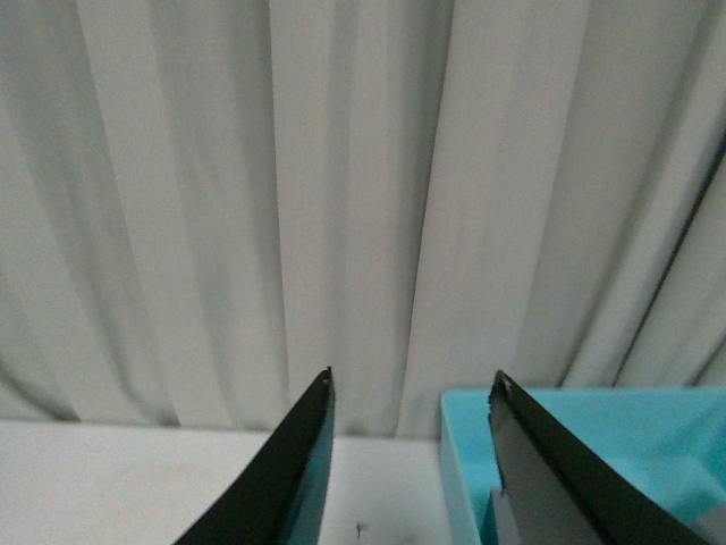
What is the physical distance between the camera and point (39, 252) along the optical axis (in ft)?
1.25

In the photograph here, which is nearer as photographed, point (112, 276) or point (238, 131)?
point (238, 131)

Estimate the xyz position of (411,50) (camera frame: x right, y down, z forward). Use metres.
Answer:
(0.032, -0.150, 0.297)

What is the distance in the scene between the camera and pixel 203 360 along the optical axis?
1.473ft

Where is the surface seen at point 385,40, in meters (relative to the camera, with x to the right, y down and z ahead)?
(0.014, -0.153, 0.289)

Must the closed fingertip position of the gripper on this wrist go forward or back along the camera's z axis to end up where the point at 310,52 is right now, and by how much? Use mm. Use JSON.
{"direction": "forward", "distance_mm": 190}

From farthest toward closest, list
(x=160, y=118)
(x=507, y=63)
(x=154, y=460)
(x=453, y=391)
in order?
(x=154, y=460) > (x=453, y=391) > (x=160, y=118) > (x=507, y=63)

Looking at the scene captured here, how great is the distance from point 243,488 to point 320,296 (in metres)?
0.34

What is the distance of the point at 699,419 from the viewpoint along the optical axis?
18.63 inches

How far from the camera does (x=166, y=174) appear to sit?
13.35 inches

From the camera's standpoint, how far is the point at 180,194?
1.144 ft

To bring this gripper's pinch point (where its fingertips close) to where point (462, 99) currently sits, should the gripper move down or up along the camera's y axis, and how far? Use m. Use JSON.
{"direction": "up", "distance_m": 0.139}

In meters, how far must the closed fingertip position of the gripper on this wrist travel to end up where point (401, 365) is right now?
0.35

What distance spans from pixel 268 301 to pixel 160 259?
3.91 inches

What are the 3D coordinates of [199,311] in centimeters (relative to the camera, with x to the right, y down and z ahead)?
(-14.9, 3.0, 41.1)

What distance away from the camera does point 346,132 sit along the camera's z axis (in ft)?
1.05

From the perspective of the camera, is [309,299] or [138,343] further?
[138,343]

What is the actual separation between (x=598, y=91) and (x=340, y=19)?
18.7 centimetres

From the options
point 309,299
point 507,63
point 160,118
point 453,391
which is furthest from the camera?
point 453,391

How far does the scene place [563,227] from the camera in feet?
1.24

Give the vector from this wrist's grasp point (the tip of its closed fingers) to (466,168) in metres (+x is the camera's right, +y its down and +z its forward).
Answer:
(0.065, -0.100, 0.220)

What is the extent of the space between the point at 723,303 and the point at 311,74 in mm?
406

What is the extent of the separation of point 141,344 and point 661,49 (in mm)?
507

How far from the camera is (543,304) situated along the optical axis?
1.370ft

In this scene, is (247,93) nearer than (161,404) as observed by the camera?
Yes

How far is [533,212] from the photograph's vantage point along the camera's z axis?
1.138ft

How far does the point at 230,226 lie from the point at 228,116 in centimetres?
8.9
